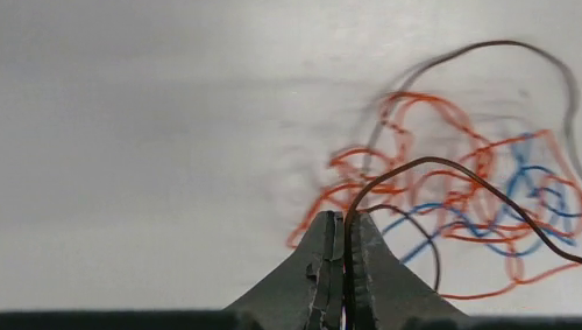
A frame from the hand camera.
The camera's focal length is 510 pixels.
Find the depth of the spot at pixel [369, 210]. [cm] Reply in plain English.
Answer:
The estimated depth of the spot at pixel [369, 210] from the camera is 25.2 centimeters.
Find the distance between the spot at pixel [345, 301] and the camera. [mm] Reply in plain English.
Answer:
The depth of the spot at pixel [345, 301] is 89 millimeters.
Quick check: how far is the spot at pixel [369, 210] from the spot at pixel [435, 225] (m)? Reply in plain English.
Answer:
The distance separating the spot at pixel [369, 210] and the spot at pixel [435, 225] is roughly 0.040 meters.
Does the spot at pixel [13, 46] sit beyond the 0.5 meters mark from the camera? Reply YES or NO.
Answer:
NO
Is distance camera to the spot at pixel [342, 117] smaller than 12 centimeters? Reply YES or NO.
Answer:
NO
